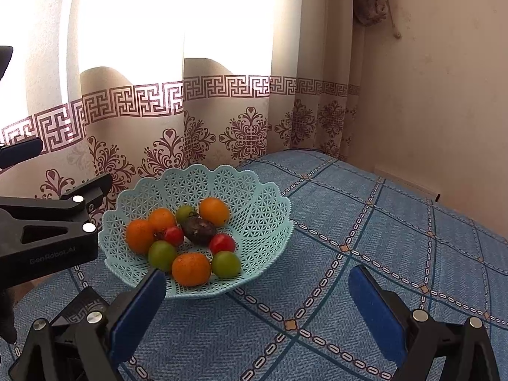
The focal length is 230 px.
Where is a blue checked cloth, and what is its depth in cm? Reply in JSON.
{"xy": [282, 354], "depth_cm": 16.6}
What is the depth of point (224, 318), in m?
0.194
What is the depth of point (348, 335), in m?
0.181
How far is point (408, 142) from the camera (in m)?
0.972
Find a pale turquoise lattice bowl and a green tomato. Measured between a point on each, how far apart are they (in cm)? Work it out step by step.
Pale turquoise lattice bowl: at (260, 225), depth ≈ 28.3 cm
Green tomato: at (225, 262), depth ≈ 21.7 cm
Gap across the image ≈ 4.6 cm
Depth gap = 28.3 - 21.7 = 6.6 cm
Straight-line distance = sqrt(gap across the image^2 + depth gap^2) = sqrt(4.6^2 + 6.6^2) = 8.0 cm
